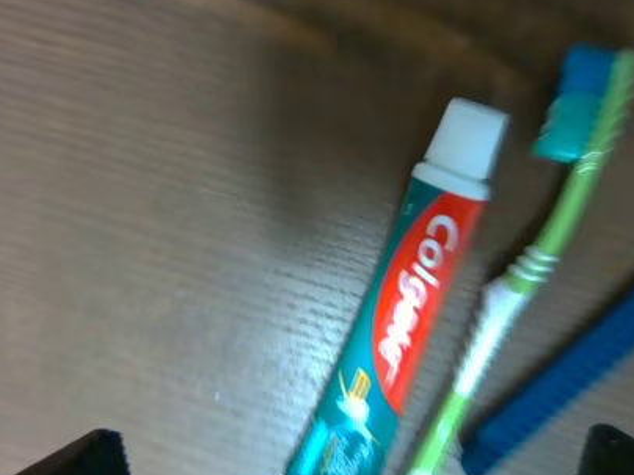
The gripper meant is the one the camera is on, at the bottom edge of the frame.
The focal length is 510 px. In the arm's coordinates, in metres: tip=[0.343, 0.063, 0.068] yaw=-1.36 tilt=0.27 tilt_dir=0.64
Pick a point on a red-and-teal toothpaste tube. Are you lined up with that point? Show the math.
Red-and-teal toothpaste tube: at (394, 311)
Spot straight below the gripper: (360, 341)
Offset right in the picture ≈ 0.010 m
Offset up in the picture ≈ 0.011 m
Picture right, in the arm's axes = (cos(yaw), sin(yaw)) = (cos(-1.36), sin(-1.36)) = (0.209, -0.978)
Picture up, in the arm's axes = (-sin(yaw), cos(yaw)) = (0.978, 0.209)
Move = offset right × picture right + offset up × picture up = 0.010 × (0.209, -0.978) + 0.011 × (0.978, 0.209) = (0.013, -0.007) m
New position = tip + move = (0.343, 0.063) + (0.013, -0.007) = (0.356, 0.056) m
Length of the move = √(0.013² + (-0.007)²) = 0.015 m
Lined up (within 0.02 m)? 0.015 < 0.02, so yes
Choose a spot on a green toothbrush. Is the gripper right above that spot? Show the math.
Green toothbrush: at (510, 281)
Spot straight below the gripper: (360, 341)
Offset right in the picture ≈ 0.046 m
Offset up in the picture ≈ 0.018 m
Picture right, in the arm's axes = (cos(yaw), sin(yaw)) = (cos(-1.36), sin(-1.36)) = (0.209, -0.978)
Picture up, in the arm's axes = (-sin(yaw), cos(yaw)) = (0.978, 0.209)
Move = offset right × picture right + offset up × picture up = 0.046 × (0.209, -0.978) + 0.018 × (0.978, 0.209) = (0.027, -0.041) m
New position = tip + move = (0.343, 0.063) + (0.027, -0.041) = (0.370, 0.022) m
Length of the move = √(0.027² + (-0.041)²) = 0.049 m
Lined up (within 0.02 m)? 0.049 ≥ 0.02, so no
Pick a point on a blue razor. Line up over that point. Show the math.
Blue razor: at (606, 359)
Spot straight below the gripper: (360, 341)
Offset right in the picture ≈ 0.076 m
Offset up in the picture ≈ -0.005 m
Picture right, in the arm's axes = (cos(yaw), sin(yaw)) = (cos(-1.36), sin(-1.36)) = (0.209, -0.978)
Picture up, in the arm's axes = (-sin(yaw), cos(yaw)) = (0.978, 0.209)
Move = offset right × picture right + offset up × picture up = 0.076 × (0.209, -0.978) + (-0.005) × (0.978, 0.209) = (0.011, -0.075) m
New position = tip + move = (0.343, 0.063) + (0.011, -0.075) = (0.354, -0.012) m
Length of the move = √(0.011² + (-0.075)²) = 0.076 m
Lined up to begin with (within 0.02 m)? 0.076 ≥ 0.02, so no
